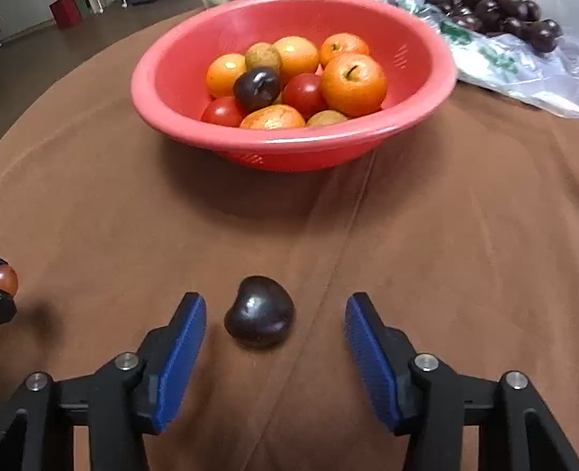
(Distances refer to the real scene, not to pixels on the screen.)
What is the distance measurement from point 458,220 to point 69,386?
0.611ft

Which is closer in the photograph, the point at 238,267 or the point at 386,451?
the point at 386,451

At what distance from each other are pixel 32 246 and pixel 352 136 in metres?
0.21

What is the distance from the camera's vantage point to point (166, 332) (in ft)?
0.30

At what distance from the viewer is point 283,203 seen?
0.17 m

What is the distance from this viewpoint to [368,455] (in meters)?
0.11

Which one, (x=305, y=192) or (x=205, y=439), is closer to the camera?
(x=205, y=439)

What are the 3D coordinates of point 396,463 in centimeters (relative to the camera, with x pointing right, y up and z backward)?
(4.5, -9.4, -10.5)

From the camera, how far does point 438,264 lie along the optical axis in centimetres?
14.9

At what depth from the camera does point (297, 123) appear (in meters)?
0.17

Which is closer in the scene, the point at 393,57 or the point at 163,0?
the point at 393,57

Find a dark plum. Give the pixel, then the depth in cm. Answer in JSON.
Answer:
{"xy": [260, 317], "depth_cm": 12.4}

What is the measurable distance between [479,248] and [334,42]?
16.8cm

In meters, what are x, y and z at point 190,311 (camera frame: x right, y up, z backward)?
(-0.033, -0.026, -0.105)

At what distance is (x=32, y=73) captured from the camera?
152.5cm

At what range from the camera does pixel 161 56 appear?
0.18 m

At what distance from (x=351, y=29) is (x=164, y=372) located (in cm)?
25.5

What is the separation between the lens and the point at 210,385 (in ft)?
0.42
